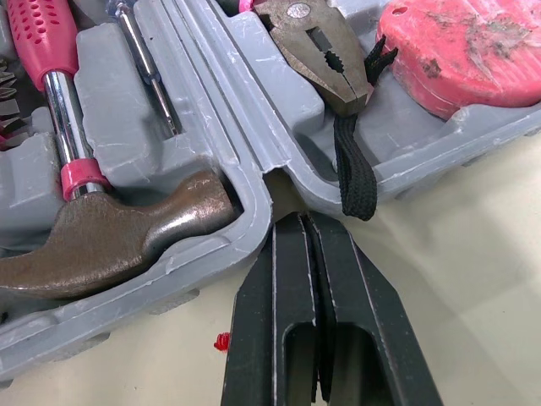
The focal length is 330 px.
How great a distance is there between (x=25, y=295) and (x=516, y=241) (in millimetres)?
136

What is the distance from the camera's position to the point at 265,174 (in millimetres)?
91

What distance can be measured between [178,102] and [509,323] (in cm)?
11.7

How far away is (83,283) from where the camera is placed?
0.258ft

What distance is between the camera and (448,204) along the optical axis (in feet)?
0.340

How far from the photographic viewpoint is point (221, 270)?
0.077 m

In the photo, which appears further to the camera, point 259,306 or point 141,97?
point 141,97

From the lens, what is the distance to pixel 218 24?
11.3cm

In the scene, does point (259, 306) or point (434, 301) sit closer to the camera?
point (259, 306)

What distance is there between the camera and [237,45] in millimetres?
111

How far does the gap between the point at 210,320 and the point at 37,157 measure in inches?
2.82

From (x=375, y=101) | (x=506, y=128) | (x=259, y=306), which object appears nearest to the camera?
(x=259, y=306)

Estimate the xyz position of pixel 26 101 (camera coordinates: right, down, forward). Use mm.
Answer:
(-85, -35, 116)

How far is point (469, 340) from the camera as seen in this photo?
89 millimetres

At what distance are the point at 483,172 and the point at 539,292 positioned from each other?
0.039 meters

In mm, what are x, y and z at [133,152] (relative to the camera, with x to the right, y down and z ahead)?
(-40, -14, 97)

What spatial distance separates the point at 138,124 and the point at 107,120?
0.011 meters

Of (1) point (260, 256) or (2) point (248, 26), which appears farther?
(2) point (248, 26)

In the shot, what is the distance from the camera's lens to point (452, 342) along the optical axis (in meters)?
0.089

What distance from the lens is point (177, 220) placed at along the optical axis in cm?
8.5

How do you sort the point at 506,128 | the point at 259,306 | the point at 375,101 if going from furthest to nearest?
1. the point at 375,101
2. the point at 506,128
3. the point at 259,306

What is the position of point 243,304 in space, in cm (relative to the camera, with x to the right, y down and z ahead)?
(-0.5, 2.0, 6.3)

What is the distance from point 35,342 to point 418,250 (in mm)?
101
